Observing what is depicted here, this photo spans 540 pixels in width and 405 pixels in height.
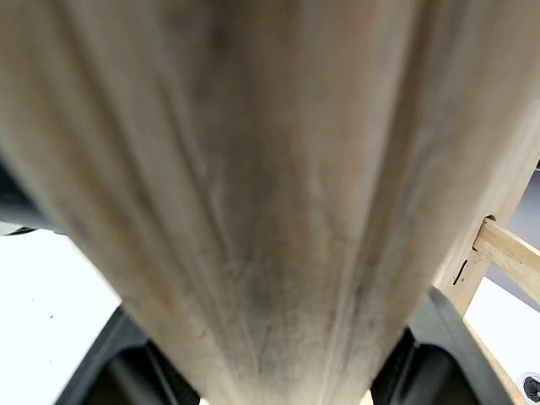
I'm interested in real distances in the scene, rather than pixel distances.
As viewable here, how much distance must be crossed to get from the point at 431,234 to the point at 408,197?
0.54 inches

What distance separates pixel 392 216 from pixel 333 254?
0.060ft

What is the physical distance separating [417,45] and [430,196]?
1.94 inches

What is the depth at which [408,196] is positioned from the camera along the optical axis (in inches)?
2.77

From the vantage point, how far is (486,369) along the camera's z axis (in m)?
0.057

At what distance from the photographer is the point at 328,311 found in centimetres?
7.3

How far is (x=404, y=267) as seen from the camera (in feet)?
0.233

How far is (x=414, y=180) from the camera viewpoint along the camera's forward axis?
75 millimetres

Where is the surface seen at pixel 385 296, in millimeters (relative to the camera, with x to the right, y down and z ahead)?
(29, 23, 71)

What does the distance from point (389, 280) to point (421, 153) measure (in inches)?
1.68

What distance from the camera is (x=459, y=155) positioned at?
0.085 m

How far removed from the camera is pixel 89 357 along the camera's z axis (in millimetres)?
60

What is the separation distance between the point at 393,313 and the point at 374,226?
0.026m

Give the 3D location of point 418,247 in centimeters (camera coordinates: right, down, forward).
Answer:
(3.8, 0.9, 7.2)

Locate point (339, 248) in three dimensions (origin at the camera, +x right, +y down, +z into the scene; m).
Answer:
(0.016, 0.009, 0.068)

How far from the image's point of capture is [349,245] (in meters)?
0.068

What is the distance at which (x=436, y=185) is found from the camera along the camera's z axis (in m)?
0.072
